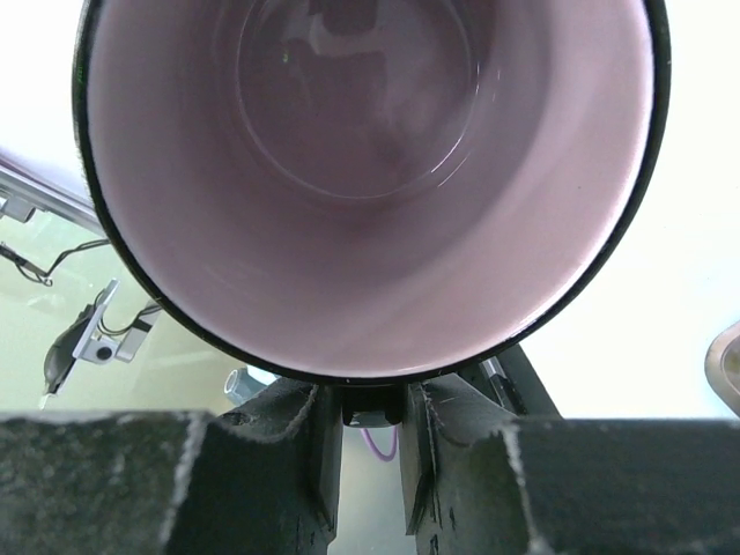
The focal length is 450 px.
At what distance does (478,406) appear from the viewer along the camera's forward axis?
81mm

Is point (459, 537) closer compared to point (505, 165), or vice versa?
point (459, 537)

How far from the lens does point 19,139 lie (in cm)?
61.2

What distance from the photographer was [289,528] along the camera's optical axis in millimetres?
62

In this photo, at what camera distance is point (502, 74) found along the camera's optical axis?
117 millimetres

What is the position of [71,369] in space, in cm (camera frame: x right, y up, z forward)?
(-42.1, -12.2, 61.9)

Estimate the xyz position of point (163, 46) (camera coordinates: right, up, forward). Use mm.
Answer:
(-40, 44, 85)

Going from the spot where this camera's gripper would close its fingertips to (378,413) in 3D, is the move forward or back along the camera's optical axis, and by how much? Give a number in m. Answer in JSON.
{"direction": "back", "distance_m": 0.029}

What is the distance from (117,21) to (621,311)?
46.2cm

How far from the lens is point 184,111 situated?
0.317 ft

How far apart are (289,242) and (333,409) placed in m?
0.05

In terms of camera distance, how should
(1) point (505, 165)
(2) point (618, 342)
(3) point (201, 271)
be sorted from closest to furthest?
(3) point (201, 271)
(1) point (505, 165)
(2) point (618, 342)

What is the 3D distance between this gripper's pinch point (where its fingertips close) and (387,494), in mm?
483

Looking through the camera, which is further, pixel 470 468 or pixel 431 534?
pixel 431 534

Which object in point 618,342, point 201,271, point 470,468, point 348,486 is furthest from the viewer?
point 348,486

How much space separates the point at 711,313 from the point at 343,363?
15.58 inches

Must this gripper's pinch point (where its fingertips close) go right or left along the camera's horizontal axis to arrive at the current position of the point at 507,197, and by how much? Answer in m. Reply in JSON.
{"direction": "right", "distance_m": 0.033}

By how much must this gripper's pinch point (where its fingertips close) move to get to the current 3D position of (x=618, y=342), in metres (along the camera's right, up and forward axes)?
(0.229, -0.041, 0.272)

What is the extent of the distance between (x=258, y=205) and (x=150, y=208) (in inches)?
1.48

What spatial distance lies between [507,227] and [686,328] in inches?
14.23

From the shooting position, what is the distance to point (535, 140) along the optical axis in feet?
0.34

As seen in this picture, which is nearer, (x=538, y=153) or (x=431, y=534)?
(x=431, y=534)

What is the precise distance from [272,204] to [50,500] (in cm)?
10.1

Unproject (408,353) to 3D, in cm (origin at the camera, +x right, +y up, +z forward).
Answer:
(0.7, -1.5, 9.4)

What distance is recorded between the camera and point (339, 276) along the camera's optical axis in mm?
116

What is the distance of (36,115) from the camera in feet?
1.95

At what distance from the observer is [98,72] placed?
6.9cm
